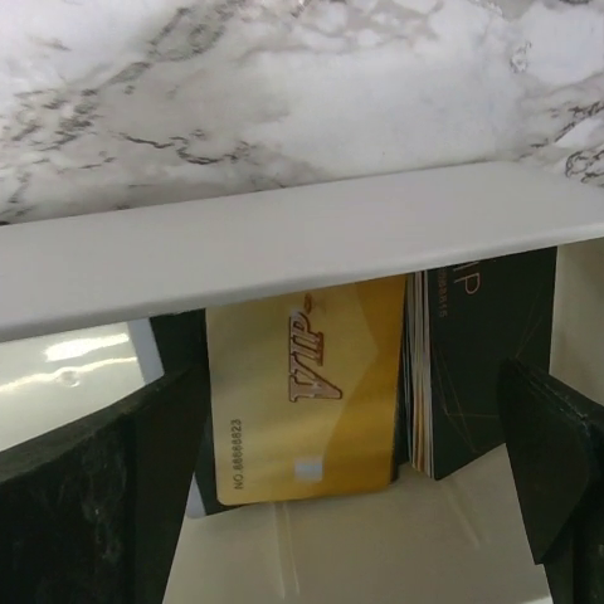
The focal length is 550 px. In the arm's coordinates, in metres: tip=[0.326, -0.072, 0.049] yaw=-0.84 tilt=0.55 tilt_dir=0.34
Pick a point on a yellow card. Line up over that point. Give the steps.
Yellow card: pixel (306, 345)
Going straight down, the gripper lands at: (347, 356)
Gap right in the image ≈ -0.012 m
Gap up in the image ≈ 0.005 m
Image right, in the arm's axes = (cos(yaw), sin(yaw)) = (cos(-0.84), sin(-0.84)) = (0.667, -0.745)
Image up, in the arm's axes = (-sin(yaw), cos(yaw)) = (0.745, 0.667)
Move = gap right * image right + gap up * image up = -0.012 * (0.667, -0.745) + 0.005 * (0.745, 0.667) = (-0.004, 0.012) m
New position = tip + move = (0.326, -0.072) + (-0.004, 0.012) = (0.322, -0.060) m
Length of the move = sqrt((-0.004)^2 + 0.012^2) = 0.013 m
Already lined up (within 0.02 m)? 0.013 < 0.02, so yes
